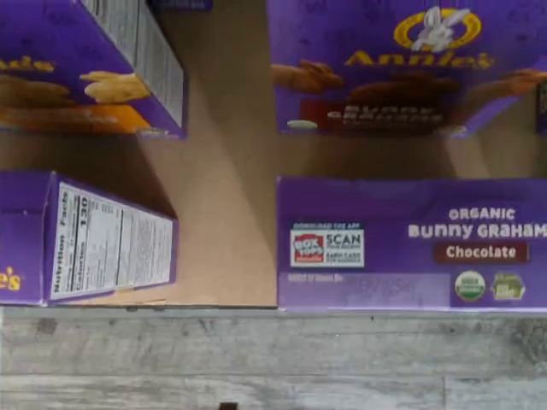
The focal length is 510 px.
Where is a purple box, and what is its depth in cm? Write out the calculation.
Location: (77, 243)
Edge pixels: (88, 188), (88, 297)
Span in the image = 297 - 188 = 109 px
Physical span ~ 4.5 cm
Depth = focal length * physical span / span in the image = 510 * 4.5 / 109 = 21.1 cm
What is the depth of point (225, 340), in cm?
43.6
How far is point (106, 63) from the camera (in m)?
0.244
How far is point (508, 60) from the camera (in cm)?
23.5
